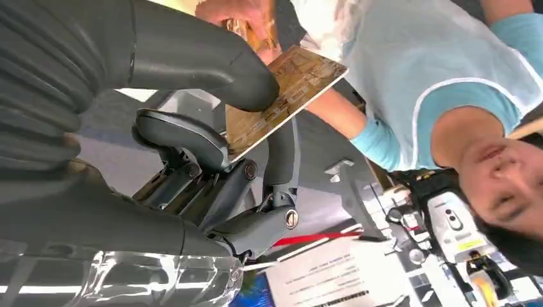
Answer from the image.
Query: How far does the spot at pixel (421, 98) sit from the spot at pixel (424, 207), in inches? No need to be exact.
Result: 53 in
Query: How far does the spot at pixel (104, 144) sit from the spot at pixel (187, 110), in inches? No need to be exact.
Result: 26 in
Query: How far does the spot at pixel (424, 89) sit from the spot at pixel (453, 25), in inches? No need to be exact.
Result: 6 in
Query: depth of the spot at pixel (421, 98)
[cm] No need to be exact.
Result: 58 cm
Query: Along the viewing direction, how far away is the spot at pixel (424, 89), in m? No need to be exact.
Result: 0.58 m
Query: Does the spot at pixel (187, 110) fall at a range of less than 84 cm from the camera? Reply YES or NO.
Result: NO
